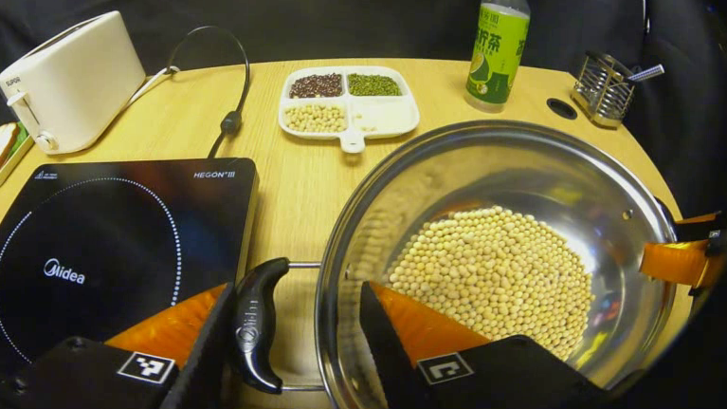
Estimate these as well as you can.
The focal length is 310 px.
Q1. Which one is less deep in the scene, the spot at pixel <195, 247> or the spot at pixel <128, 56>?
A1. The spot at pixel <195, 247>.

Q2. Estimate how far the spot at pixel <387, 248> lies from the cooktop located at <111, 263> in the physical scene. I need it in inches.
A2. 7.0 inches.

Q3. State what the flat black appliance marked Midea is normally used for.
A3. It is normally used for heating pots and pans to cook food.

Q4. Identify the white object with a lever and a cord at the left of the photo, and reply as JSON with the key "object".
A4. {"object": "toaster"}

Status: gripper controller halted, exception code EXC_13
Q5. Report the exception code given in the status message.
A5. The exception code is EXC_13.

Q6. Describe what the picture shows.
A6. A wooden table holds several kitchen items, including a metal pot of pale round beans, a black cooktop, a divided dish of beans and a green-labelled bottle, with black and orange gripper jaws in the foreground.

